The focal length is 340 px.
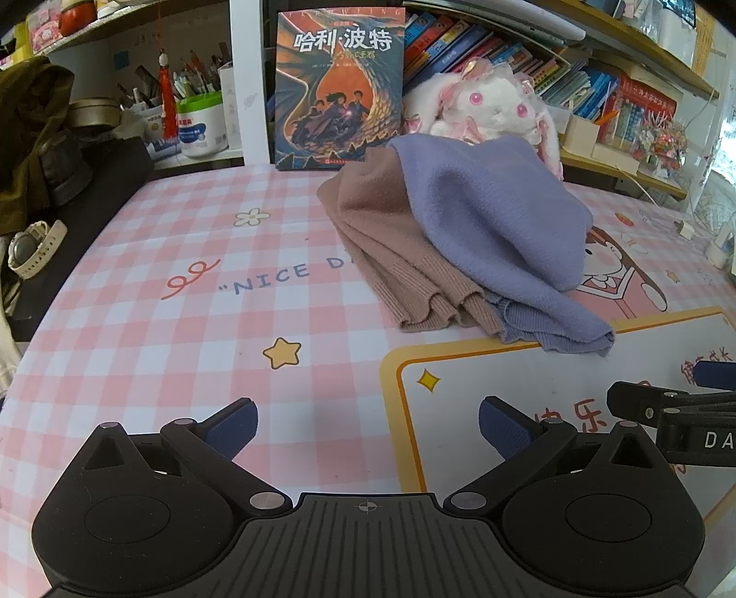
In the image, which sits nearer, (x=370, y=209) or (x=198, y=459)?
(x=198, y=459)

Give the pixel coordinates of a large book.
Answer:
(340, 87)

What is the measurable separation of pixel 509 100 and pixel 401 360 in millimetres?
355

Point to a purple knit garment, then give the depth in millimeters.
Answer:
(497,221), 212 millimeters

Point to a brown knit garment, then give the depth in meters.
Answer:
(391,257), 0.253 meters

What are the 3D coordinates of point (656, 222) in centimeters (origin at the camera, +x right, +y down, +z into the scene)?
(51.2, -16.8, 43.7)

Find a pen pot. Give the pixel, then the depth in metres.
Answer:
(202,123), 0.426 metres

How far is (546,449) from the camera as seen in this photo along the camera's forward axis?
2.98 inches

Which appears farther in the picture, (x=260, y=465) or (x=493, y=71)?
(x=493, y=71)

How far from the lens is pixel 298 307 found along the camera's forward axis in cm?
25.1

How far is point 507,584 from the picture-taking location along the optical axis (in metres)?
0.04

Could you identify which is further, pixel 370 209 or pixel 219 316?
pixel 370 209

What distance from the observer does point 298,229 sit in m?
0.32

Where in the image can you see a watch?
(32, 248)

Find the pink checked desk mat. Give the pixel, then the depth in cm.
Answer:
(183, 322), 23.4 cm

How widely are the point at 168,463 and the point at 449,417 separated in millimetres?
156

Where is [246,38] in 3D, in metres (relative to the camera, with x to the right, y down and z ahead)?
(-0.153, -0.348, 0.304)

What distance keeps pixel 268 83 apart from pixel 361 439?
0.45 m

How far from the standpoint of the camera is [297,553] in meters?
0.05

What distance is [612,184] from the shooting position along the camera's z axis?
50.6 cm

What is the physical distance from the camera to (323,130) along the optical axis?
1.270 feet

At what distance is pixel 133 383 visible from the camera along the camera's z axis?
19.3 cm

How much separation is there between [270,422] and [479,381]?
0.13 metres
